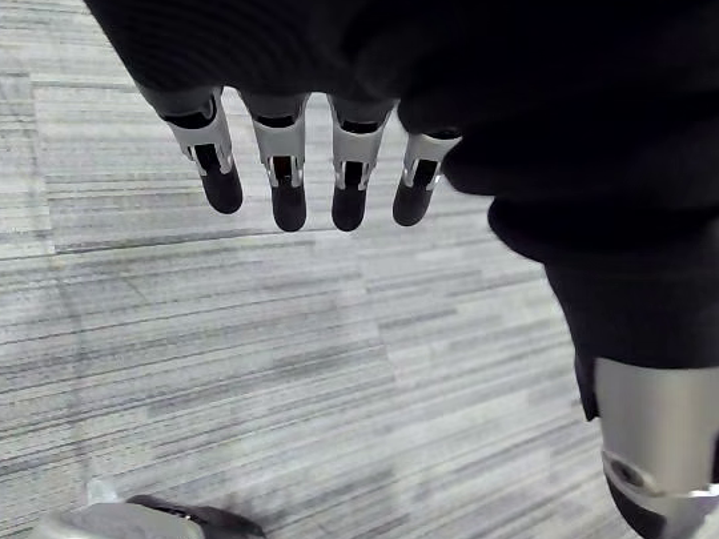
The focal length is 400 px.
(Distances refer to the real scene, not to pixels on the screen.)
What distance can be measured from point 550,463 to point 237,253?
67.5 centimetres

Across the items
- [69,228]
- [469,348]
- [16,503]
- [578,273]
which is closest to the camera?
[578,273]

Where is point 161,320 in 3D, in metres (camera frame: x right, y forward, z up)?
(-0.281, 0.577, -0.073)

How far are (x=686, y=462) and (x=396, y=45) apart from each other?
13.5cm

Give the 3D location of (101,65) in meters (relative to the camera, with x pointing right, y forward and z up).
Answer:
(-0.426, 0.688, 0.336)

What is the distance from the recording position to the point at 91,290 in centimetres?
55.7

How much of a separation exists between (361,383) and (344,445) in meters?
0.10

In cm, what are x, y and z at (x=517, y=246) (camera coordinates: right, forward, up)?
(3.7, 9.4, 0.5)

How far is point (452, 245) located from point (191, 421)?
574 mm

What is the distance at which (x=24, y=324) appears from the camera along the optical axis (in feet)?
1.70

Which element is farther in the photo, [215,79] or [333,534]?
[333,534]

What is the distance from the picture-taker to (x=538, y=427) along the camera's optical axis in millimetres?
745

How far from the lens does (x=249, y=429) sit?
56.5 centimetres

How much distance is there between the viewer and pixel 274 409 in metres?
0.59

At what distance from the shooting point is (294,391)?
0.61m

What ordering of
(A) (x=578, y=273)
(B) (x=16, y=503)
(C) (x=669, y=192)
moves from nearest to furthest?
(C) (x=669, y=192)
(A) (x=578, y=273)
(B) (x=16, y=503)

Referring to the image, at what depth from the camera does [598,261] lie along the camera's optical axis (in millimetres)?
81

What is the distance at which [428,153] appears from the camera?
0.16 metres

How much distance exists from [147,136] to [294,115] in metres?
0.67

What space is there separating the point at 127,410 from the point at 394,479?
0.39 meters

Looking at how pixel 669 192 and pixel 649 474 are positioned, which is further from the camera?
pixel 649 474

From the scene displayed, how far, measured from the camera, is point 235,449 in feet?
1.80

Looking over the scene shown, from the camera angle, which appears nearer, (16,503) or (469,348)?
(16,503)
